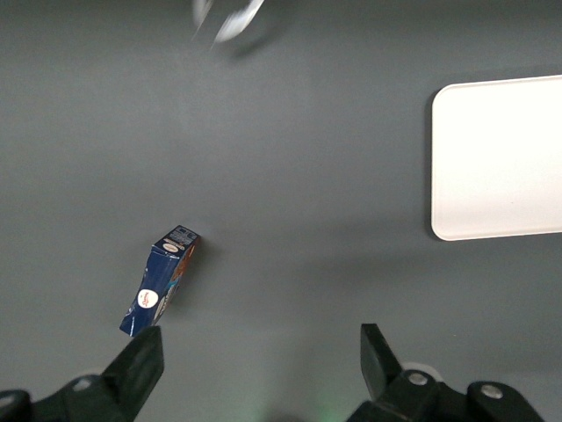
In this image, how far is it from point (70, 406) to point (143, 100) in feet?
1.663

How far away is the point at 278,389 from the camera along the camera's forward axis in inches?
25.56

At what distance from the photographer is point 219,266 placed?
0.590 m

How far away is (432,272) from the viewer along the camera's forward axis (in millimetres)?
592

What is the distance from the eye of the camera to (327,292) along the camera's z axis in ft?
1.972

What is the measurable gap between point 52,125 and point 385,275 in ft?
1.952

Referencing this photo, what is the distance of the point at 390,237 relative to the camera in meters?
0.576

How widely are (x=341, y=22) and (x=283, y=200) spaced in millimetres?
278

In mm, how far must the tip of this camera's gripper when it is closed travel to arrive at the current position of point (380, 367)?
67

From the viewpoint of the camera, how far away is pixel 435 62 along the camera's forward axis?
50.9 cm

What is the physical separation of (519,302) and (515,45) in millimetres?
430

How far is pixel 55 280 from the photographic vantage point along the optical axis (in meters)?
0.590

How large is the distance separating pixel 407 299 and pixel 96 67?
24.87 inches

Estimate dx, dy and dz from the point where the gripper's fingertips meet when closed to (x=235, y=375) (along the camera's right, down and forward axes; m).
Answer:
(-0.078, 0.251, 0.480)

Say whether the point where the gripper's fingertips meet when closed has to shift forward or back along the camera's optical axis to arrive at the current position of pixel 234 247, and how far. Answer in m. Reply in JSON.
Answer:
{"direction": "forward", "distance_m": 0.418}

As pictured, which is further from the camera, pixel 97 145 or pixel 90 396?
pixel 97 145

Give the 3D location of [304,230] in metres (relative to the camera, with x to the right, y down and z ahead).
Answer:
(0.035, 0.025, 0.572)

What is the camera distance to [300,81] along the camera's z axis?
0.514m

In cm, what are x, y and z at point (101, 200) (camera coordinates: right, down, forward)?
(-29.9, -2.4, 55.7)

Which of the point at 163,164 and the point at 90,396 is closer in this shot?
the point at 90,396

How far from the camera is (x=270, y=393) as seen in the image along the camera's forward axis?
2.136 feet

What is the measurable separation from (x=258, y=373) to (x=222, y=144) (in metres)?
0.425

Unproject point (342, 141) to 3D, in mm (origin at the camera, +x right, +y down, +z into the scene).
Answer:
(93, -116, 535)

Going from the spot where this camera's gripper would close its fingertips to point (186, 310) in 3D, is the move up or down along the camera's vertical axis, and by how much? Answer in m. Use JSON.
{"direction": "down", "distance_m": 0.118}
